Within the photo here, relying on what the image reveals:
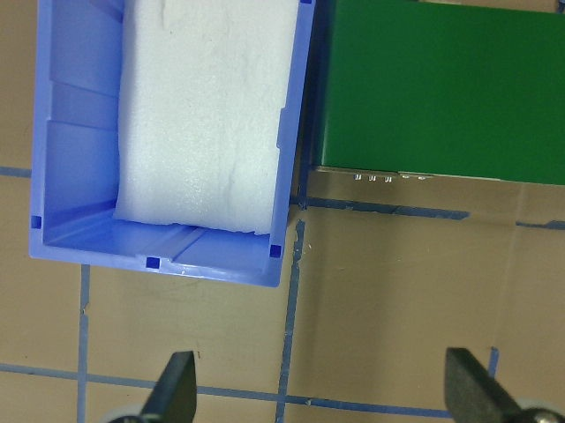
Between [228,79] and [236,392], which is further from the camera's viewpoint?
[236,392]

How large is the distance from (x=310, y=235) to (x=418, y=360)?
0.641ft

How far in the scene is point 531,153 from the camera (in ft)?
1.203

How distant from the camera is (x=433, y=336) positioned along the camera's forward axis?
47.1cm

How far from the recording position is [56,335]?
47.9 centimetres

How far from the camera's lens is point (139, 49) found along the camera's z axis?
401 millimetres

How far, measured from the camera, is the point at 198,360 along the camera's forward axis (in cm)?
48.0

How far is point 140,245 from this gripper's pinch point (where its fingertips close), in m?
0.243

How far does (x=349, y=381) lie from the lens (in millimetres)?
480

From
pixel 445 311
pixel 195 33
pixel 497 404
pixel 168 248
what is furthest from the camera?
pixel 445 311

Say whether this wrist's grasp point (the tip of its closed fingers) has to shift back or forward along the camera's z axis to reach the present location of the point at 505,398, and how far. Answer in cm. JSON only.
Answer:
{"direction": "back", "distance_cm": 4.9}

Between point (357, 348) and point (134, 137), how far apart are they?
13.24 inches

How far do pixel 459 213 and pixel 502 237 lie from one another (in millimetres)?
56

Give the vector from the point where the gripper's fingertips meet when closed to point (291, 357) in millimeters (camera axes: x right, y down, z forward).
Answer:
(-4, 111, 317)

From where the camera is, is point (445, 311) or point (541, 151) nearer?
point (541, 151)

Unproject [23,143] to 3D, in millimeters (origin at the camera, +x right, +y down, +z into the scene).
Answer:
(-287, -77, 447)

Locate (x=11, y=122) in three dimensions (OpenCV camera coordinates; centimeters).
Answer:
(-29.8, -9.9, 44.4)

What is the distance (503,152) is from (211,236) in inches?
11.14

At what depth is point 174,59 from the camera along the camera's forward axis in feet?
1.317

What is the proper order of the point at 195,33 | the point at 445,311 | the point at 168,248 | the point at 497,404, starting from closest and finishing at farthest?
the point at 497,404 < the point at 168,248 < the point at 195,33 < the point at 445,311

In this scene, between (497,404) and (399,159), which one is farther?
(399,159)

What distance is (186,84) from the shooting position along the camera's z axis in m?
0.404

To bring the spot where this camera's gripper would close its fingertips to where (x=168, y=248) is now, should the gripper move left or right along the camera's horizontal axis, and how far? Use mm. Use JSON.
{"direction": "left", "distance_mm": 113}

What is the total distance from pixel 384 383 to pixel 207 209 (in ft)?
0.949

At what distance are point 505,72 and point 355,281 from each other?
0.831ft

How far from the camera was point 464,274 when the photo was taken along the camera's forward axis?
45.9 centimetres

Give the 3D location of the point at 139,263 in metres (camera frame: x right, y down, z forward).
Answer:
(-0.114, 0.040, 0.322)
